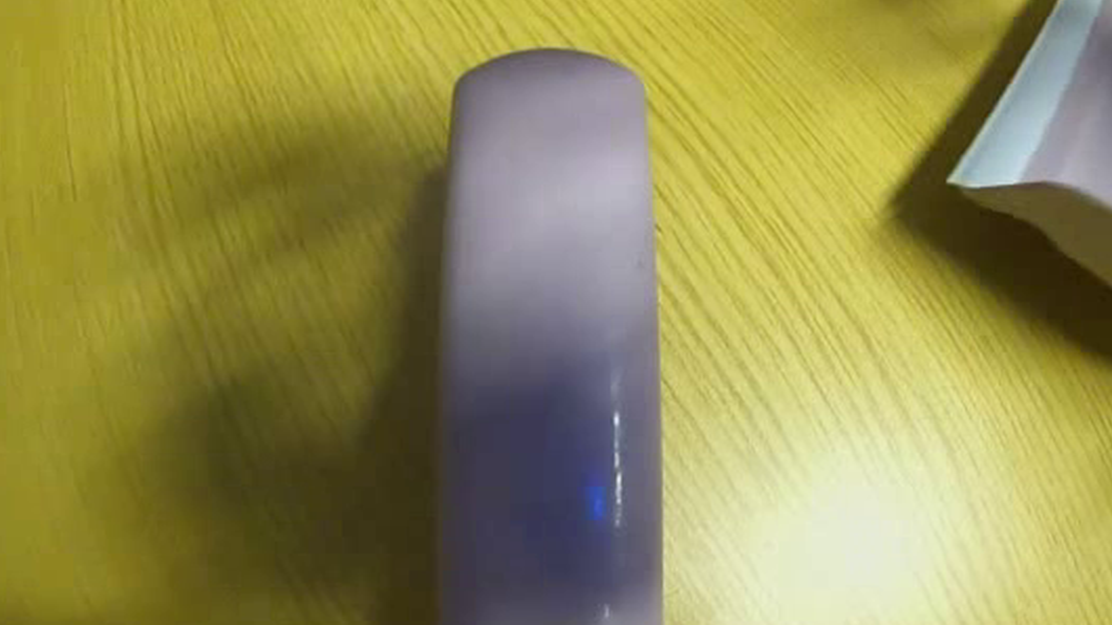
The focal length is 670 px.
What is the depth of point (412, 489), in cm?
14.3
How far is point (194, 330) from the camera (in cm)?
14.7
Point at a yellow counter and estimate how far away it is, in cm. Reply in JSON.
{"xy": [82, 307], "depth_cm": 14.7}
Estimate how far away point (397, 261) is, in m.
0.153
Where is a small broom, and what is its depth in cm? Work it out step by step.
Position in the image: (548, 393)
Endpoints: (439, 586), (661, 586)
Size in pixels = 661 - 439 = 222 px
Actual size ≈ 3.7 cm
Depth = focal length * actual size / size in pixels = 670 * 3.7 / 222 = 11.2 cm
